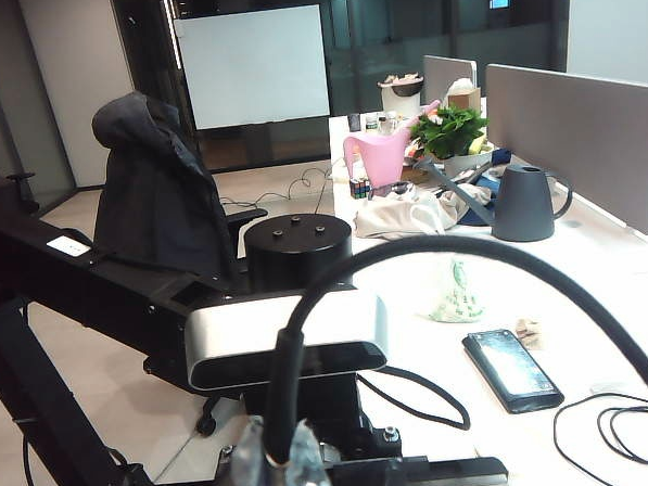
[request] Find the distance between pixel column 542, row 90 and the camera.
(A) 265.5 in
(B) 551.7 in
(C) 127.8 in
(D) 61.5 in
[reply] D
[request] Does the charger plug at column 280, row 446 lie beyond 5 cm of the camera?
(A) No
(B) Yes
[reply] B
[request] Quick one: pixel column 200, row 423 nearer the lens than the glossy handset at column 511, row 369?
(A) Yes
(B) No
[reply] B
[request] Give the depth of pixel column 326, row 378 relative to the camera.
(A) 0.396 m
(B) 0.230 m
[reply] B
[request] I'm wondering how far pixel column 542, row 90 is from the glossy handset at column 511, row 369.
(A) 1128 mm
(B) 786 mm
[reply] A
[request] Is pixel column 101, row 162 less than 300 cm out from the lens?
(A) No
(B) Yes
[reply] A
